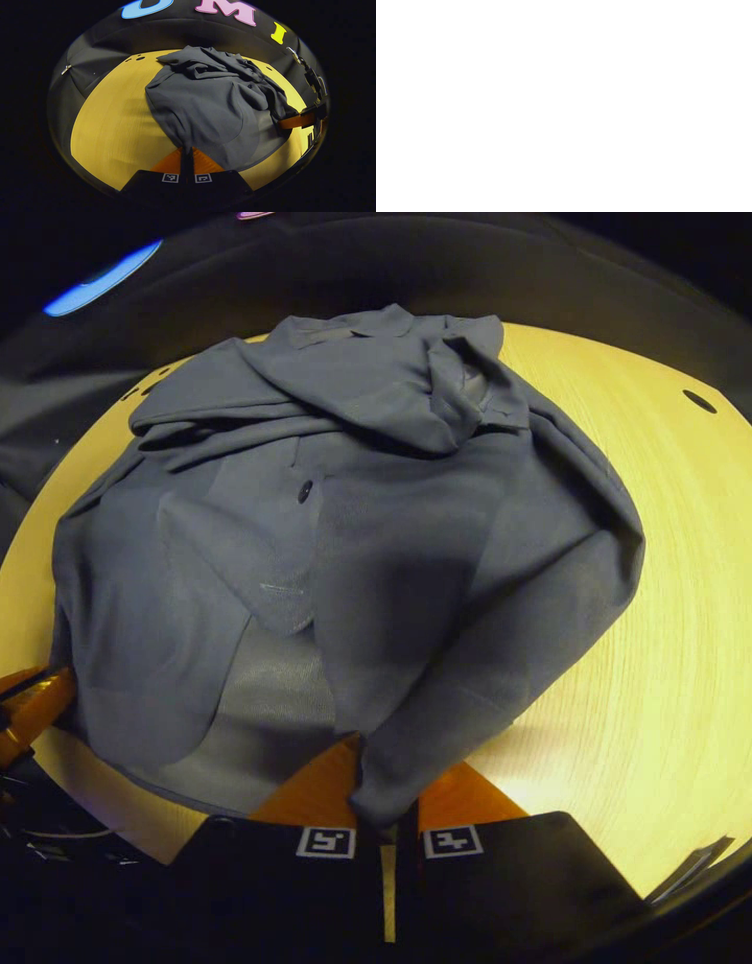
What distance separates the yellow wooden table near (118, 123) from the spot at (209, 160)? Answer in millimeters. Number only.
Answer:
203
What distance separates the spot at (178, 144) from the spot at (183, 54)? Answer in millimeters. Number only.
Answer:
280
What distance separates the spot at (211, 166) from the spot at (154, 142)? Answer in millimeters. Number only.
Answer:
106
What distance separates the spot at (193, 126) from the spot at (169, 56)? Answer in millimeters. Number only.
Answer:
281
